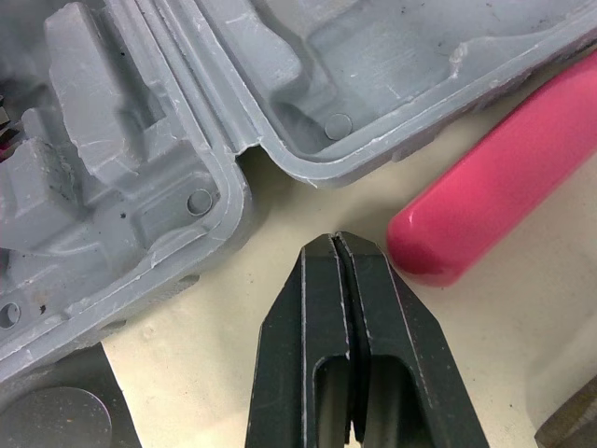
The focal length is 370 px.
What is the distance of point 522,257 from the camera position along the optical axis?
3.59 inches

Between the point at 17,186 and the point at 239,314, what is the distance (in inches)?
2.95

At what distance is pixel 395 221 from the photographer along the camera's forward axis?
0.092 m

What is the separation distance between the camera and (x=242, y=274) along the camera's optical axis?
0.347 feet

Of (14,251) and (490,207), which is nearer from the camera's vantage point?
(490,207)

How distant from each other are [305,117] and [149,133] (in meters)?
0.046

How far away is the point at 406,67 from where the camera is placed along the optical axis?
101 millimetres

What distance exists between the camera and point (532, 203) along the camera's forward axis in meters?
0.085

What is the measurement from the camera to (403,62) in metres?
0.101

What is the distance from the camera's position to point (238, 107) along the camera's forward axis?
0.095 m

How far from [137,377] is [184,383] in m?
0.014

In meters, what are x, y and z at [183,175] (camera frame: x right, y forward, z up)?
(-0.034, 0.105, 0.014)

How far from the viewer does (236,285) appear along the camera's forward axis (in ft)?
0.347

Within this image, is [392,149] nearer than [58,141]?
Yes

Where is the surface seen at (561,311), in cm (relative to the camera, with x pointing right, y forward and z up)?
(6.4, 8.9, -2.1)

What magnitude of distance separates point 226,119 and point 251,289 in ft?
0.155

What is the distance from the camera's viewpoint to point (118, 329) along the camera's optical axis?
10.6 centimetres

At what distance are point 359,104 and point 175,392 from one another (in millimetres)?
96

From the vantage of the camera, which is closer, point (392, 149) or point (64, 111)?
point (392, 149)

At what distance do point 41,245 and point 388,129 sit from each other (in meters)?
0.106

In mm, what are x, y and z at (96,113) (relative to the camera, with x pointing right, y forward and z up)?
(-61, 108, 33)
